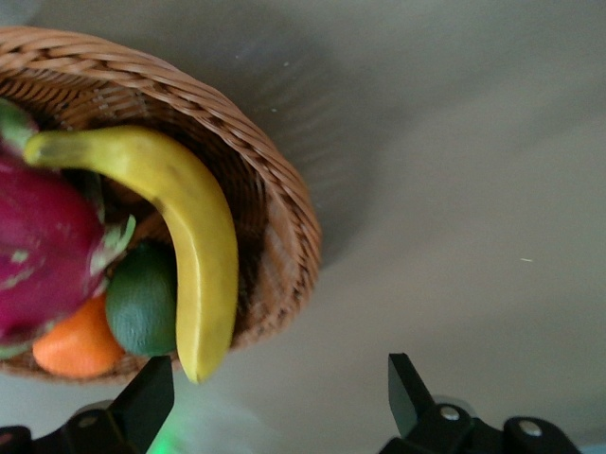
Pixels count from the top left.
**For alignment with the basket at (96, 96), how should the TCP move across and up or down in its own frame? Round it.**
left by 11 centimetres; up by 13 centimetres

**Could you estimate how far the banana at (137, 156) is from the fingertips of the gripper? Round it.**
~13 centimetres

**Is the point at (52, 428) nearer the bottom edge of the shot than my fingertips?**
yes

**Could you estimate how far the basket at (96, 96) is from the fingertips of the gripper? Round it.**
~17 centimetres

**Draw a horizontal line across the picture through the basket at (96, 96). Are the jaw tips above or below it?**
below

